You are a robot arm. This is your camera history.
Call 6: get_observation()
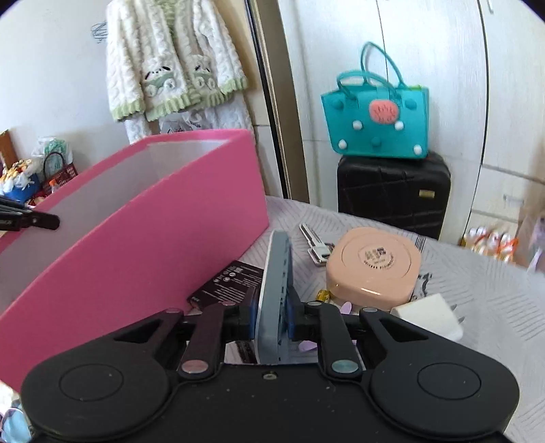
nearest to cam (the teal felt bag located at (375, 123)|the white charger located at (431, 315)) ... white charger
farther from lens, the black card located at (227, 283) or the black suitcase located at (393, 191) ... black suitcase
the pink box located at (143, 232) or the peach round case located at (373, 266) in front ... pink box
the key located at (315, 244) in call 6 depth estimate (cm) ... 25
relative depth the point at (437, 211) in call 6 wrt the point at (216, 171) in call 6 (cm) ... 44
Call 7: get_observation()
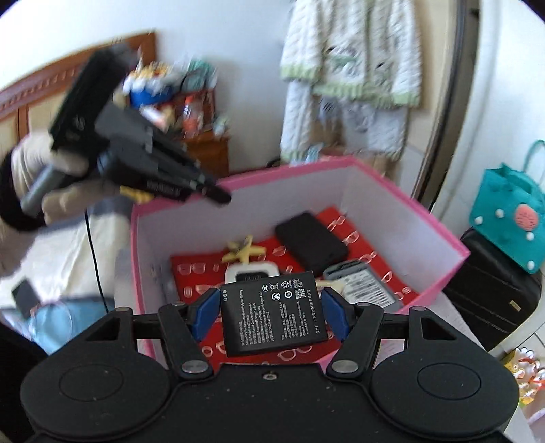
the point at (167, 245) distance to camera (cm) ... 28
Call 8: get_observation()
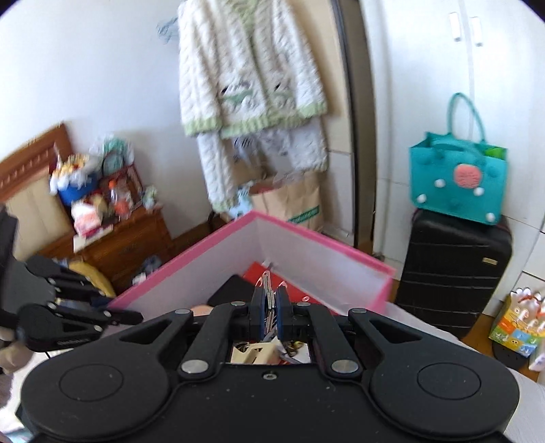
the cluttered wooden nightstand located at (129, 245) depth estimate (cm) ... 105
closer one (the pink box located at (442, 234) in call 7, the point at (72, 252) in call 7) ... pink box located at (442, 234) in call 7
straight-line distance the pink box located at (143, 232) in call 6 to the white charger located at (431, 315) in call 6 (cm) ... 21
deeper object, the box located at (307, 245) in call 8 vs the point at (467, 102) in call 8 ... point at (467, 102) in call 8
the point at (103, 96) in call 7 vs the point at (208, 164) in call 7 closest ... point at (103, 96) in call 7
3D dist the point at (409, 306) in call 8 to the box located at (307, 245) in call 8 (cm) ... 77
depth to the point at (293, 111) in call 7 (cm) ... 91
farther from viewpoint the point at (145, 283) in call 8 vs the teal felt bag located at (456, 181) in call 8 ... teal felt bag located at (456, 181) in call 8
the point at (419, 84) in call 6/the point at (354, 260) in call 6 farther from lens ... point at (419, 84) in call 6
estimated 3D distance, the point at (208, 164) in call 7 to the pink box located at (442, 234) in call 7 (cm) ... 109
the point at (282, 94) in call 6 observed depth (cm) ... 108
